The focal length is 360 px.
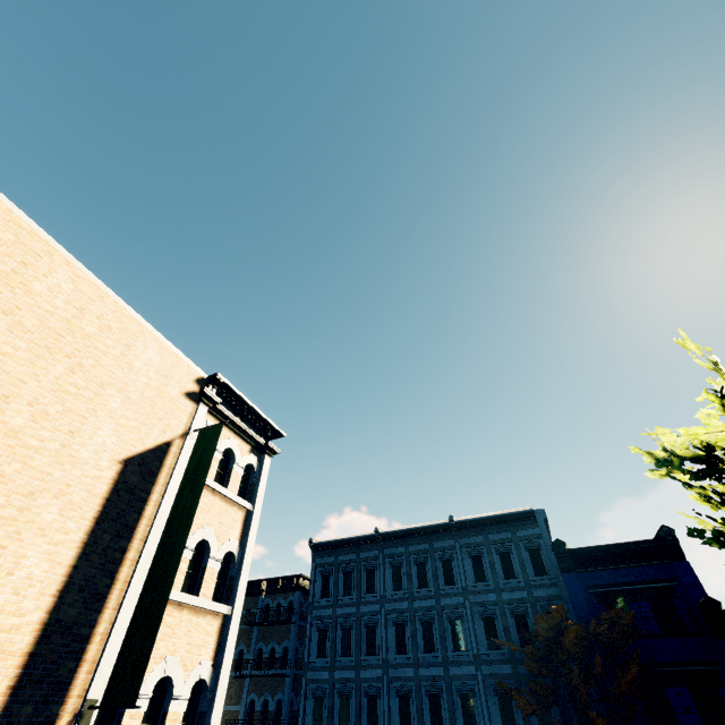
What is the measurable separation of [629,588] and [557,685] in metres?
5.69

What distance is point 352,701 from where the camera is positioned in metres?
19.5

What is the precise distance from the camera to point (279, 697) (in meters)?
21.8

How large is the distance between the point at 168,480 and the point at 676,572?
2240 centimetres

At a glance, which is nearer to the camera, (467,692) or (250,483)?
(250,483)

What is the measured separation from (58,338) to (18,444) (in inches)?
82.2

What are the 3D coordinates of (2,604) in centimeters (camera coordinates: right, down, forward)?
(-515, 347, 520)

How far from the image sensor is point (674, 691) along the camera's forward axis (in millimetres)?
14969

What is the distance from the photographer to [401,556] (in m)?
23.1

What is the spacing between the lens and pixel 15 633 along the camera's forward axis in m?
5.23

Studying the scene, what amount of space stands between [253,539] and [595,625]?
15.5 meters

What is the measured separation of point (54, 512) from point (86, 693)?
2874 mm

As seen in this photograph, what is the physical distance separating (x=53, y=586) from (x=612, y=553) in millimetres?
22436

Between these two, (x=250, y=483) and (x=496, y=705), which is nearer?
(x=250, y=483)

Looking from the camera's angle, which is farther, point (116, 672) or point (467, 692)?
point (467, 692)

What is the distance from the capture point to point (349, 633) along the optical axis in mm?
21594

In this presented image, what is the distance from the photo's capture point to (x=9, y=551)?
5.42m

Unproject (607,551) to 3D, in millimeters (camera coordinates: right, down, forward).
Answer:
(12442, 9569, 18391)

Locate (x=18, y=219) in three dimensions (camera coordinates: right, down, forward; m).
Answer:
(-6.52, -2.72, 6.88)

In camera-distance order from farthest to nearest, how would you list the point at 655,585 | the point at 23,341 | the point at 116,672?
the point at 655,585, the point at 23,341, the point at 116,672

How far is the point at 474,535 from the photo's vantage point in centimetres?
2208

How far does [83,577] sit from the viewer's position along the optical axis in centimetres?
620

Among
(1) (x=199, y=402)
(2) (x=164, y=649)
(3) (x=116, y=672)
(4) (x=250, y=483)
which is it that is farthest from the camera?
(4) (x=250, y=483)
